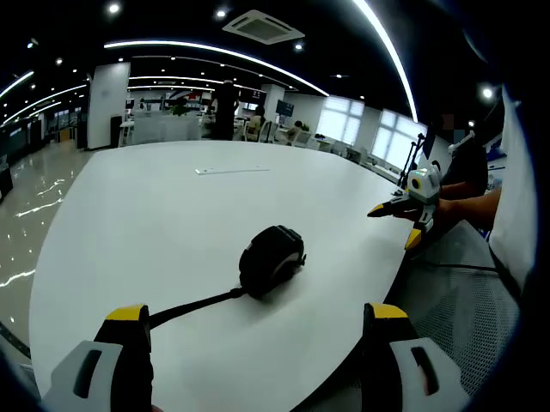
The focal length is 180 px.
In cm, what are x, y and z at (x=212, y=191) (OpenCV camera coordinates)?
(-13.8, -6.4, 45.4)

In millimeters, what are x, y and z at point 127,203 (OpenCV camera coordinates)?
(-314, -29, 325)

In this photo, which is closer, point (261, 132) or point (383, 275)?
point (383, 275)

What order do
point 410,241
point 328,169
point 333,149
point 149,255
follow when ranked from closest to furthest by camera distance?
point 149,255
point 410,241
point 328,169
point 333,149

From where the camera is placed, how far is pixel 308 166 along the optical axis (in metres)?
0.958

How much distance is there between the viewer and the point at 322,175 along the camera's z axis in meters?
0.846

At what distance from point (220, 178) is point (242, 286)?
15.56 inches

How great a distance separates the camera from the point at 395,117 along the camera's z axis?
396.2cm

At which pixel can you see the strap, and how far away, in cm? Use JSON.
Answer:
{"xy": [193, 304], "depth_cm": 19.2}

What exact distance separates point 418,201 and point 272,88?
278.69 inches

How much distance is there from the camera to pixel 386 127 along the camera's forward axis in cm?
430.9

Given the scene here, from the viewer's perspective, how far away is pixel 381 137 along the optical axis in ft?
14.760

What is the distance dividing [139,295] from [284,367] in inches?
7.60

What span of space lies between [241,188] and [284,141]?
3.820m

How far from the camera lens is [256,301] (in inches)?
8.58

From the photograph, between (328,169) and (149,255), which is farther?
(328,169)

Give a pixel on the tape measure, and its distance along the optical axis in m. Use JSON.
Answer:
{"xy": [272, 258], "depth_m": 0.198}

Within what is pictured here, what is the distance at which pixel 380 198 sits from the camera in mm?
794

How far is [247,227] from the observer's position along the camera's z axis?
1.164ft
